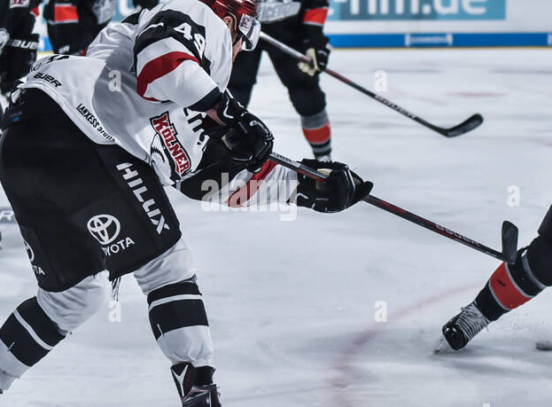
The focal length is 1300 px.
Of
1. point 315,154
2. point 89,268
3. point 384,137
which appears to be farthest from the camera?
point 384,137

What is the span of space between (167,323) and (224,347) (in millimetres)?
995

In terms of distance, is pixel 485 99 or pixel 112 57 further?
pixel 485 99

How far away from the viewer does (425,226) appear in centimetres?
350

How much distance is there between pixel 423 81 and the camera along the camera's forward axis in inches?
379

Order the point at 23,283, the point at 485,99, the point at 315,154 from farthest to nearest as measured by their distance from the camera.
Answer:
the point at 485,99, the point at 315,154, the point at 23,283

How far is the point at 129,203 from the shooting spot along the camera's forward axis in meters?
2.74

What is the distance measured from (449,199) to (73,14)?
206 centimetres

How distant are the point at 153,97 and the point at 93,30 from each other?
159 inches

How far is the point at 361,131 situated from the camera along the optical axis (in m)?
7.74

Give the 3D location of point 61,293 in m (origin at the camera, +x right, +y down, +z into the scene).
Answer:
(-0.48, 0.20, 2.91)

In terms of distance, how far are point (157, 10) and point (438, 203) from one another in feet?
10.3

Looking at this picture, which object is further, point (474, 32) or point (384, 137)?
point (474, 32)

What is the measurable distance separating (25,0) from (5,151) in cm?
210

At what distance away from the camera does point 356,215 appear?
5.61m

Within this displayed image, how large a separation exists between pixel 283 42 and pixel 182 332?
361 centimetres

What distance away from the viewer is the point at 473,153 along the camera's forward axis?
699 centimetres

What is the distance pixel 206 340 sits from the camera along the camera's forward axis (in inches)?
111

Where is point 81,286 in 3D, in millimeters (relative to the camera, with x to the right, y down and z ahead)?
(-437, 187, 2902)

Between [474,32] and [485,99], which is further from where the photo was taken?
[474,32]

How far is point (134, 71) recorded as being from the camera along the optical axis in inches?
111

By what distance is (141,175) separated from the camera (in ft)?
9.10

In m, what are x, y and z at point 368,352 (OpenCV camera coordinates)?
(0.27, 0.43, 3.75)
